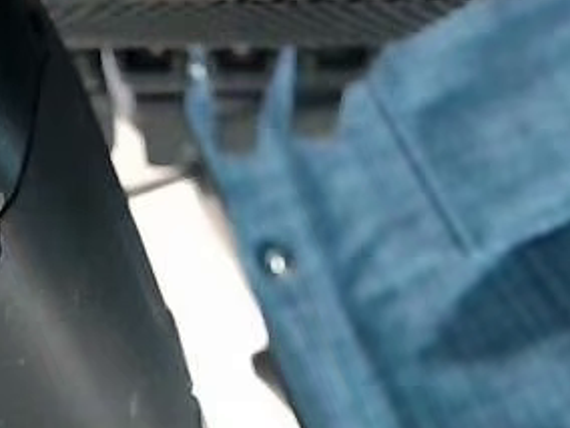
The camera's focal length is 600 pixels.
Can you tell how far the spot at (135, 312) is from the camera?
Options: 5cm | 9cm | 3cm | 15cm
9cm
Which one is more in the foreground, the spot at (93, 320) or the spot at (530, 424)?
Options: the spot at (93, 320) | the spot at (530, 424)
the spot at (93, 320)
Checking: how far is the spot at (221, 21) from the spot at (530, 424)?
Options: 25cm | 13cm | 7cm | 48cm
25cm
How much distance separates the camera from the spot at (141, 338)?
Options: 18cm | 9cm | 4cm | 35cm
9cm
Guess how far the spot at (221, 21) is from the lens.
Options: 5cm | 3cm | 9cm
9cm
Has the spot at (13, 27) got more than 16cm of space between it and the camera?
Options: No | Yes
No
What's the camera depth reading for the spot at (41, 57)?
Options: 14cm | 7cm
7cm
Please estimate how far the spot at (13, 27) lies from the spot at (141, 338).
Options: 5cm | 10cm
5cm
